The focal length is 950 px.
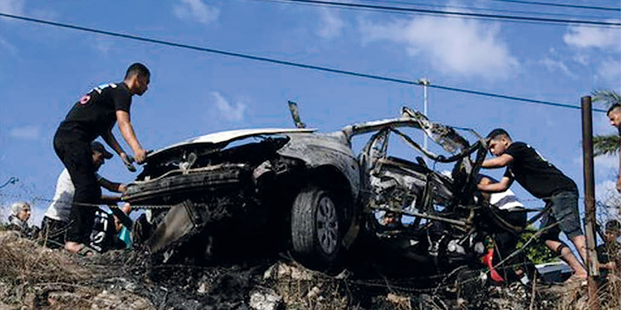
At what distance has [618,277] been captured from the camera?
8.79m

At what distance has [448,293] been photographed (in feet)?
30.7

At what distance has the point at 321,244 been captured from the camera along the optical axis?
25.0 feet

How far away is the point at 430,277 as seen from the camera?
9062 mm

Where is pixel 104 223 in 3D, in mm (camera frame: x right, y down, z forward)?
(-2118, 704, 9797)

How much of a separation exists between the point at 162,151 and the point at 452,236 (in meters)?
3.19

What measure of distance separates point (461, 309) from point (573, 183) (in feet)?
5.50

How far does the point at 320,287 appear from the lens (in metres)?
8.40

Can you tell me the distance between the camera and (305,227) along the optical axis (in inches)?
295

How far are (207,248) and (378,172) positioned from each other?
5.59ft

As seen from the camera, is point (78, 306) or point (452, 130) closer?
point (78, 306)

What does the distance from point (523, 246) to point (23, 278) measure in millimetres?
4649

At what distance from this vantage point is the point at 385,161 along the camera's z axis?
8.77 metres

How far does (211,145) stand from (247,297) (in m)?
1.45

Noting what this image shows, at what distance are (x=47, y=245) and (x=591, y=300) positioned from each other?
496 centimetres

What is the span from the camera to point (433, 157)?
9.30 meters

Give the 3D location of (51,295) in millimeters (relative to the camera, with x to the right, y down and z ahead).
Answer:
(-2179, 1184, 8023)

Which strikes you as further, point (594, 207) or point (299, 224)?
point (594, 207)

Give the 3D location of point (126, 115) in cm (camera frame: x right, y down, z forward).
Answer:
(-158, -34, 820)

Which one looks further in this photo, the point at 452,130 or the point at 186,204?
the point at 452,130

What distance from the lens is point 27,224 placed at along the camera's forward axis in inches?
371
